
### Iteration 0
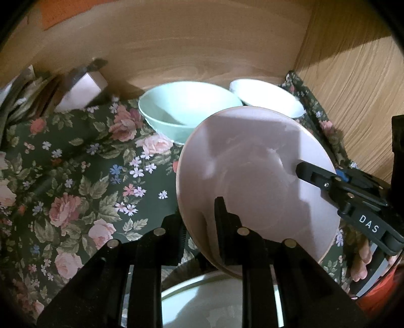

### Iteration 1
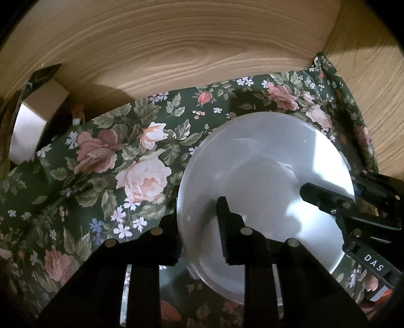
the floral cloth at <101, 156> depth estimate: 13.0 centimeters
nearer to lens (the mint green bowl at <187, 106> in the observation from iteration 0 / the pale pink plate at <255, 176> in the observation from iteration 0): the pale pink plate
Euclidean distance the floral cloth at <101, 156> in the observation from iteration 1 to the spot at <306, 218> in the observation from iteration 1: 21.2 centimeters
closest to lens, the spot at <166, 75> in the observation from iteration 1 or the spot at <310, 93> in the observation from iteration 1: the spot at <166, 75> in the observation from iteration 1
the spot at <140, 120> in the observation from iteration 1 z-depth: 15.6 centimeters
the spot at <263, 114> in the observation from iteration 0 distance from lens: 14.8 centimeters
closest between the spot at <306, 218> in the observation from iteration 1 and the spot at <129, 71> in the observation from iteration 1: the spot at <306, 218> in the observation from iteration 1
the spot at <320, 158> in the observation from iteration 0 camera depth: 13.2 centimeters
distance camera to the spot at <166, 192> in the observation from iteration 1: 13.5 centimeters
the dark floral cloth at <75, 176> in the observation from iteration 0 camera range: 15.9 centimeters
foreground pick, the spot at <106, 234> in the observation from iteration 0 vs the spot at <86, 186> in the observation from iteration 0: the spot at <106, 234> in the observation from iteration 0
